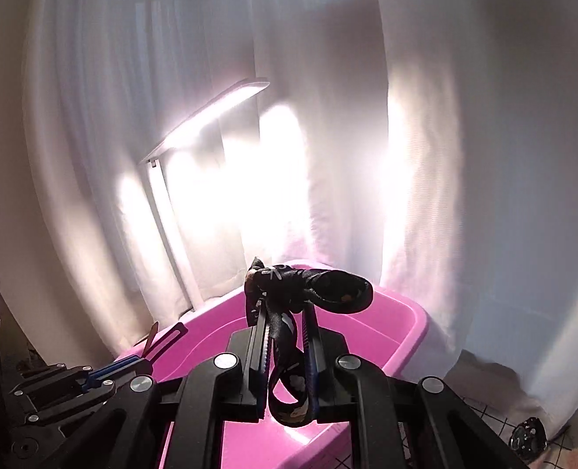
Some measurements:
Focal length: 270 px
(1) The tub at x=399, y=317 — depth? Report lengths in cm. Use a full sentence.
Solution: Seen from the camera, the tub at x=399, y=317 lies at a depth of 30.9 cm.
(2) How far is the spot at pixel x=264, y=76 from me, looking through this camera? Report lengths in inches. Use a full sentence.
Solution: The spot at pixel x=264, y=76 lies at roughly 12.3 in from the camera.
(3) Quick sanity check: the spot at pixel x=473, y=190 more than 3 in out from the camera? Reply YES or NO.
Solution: YES.
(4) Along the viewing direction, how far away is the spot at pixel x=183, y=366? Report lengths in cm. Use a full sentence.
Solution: The spot at pixel x=183, y=366 appears at a camera distance of 33.2 cm.
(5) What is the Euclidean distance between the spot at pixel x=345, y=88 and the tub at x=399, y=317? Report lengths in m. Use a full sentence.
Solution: The estimated distance from the tub at x=399, y=317 to the spot at pixel x=345, y=88 is 0.303 m.
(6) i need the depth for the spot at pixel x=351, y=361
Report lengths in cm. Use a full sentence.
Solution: Along the camera's viewing axis, the spot at pixel x=351, y=361 is 7.4 cm out.
